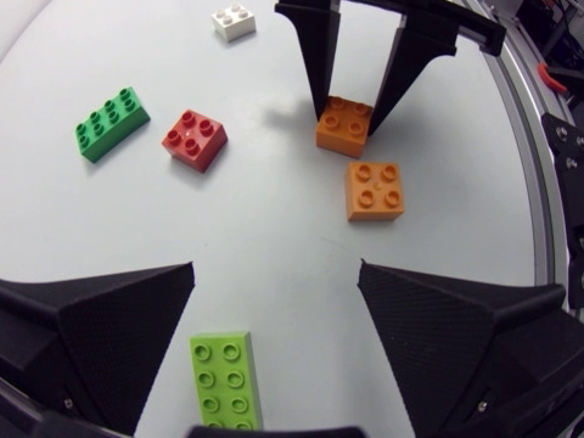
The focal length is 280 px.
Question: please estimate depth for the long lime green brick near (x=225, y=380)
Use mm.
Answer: About 125 mm

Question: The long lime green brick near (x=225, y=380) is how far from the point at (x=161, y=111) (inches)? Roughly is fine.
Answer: About 8 in

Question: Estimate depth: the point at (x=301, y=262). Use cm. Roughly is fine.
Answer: About 16 cm

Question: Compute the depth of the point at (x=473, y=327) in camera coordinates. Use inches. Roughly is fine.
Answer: About 2 in

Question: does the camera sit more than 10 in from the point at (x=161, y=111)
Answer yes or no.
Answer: No

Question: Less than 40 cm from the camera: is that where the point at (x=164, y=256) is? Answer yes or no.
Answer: Yes

